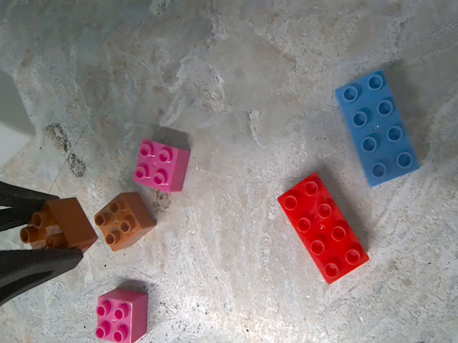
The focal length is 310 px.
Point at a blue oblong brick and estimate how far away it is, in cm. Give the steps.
Pixel: (378, 126)
Endpoints: (357, 80), (395, 178)
Span in pixels = √((395 - 357)² + (178 - 80)²) = 105 px
True span ≈ 6.1 cm
Depth = focal length × true span / span in pixels = 310 × 6.1 / 105 = 18.0 cm
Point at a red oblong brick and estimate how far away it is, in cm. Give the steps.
Pixel: (321, 227)
Endpoints: (301, 241), (343, 216)
Span in pixels = √((343 - 301)² + (241 - 216)²) = 49 px
True span ≈ 3.1 cm
Depth = focal length × true span / span in pixels = 310 × 3.1 / 49 = 19.6 cm
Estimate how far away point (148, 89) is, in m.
0.242
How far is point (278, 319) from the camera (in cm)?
22.5
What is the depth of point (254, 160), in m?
0.226
